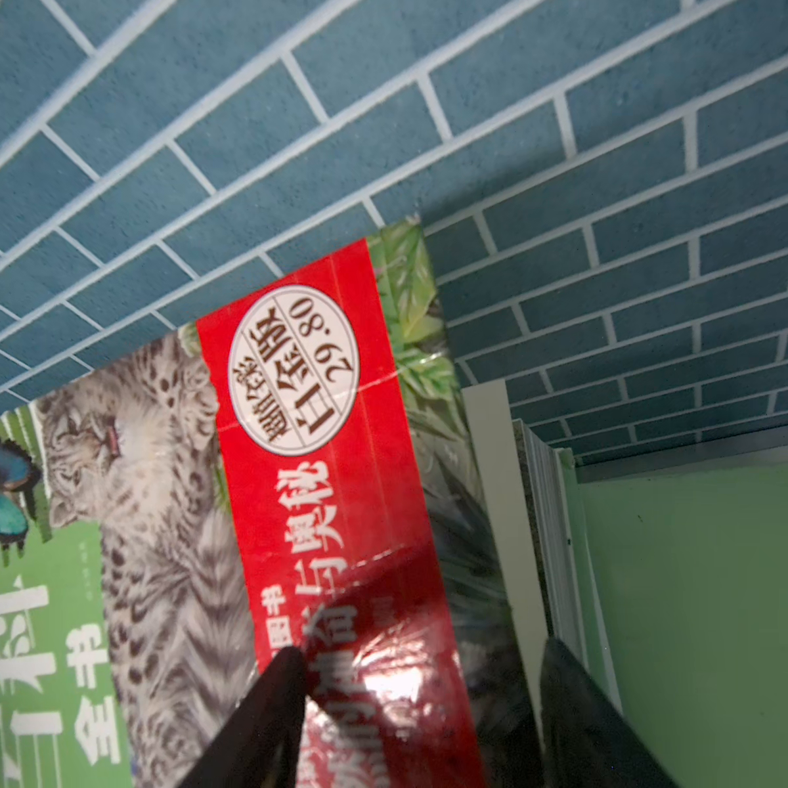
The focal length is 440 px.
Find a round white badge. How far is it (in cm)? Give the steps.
Position in the image: (294, 349)
Edge pixels: (294, 285), (294, 455)
Span in pixels = 455 − 285 = 170 px
Actual span ≈ 3.7 cm
Distance from the camera = focal length × actual span / span in pixels = 440 × 3.7 / 170 = 9.6 cm
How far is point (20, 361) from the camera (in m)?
0.445
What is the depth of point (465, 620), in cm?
8.1
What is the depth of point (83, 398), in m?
0.133
